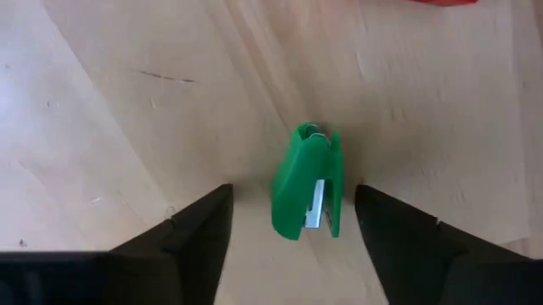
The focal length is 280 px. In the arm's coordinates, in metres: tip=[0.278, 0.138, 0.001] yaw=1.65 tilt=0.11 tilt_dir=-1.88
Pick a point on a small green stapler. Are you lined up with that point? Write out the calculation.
Small green stapler: pixel (306, 182)
Going straight down, the gripper lands at: (298, 202)
Error right in the picture ≈ 0.002 m
Error up in the picture ≈ 0.014 m
Picture right, in the arm's axes = (cos(yaw), sin(yaw)) = (cos(1.65), sin(1.65)) = (-0.079, 0.997)
Picture up, in the arm's axes = (-sin(yaw), cos(yaw)) = (-0.997, -0.079)
Move = error right × picture right + error up × picture up = 0.002 × (-0.079, 0.997) + 0.014 × (-0.997, -0.079) = (-0.014, 0.001) m
New position = tip + move = (0.278, 0.138) + (-0.014, 0.001) = (0.264, 0.139) m
Distance to move = √((-0.014)² + 0.001²) = 0.014 m
Lined up (within 0.02 m)? 0.014 < 0.02, so yes
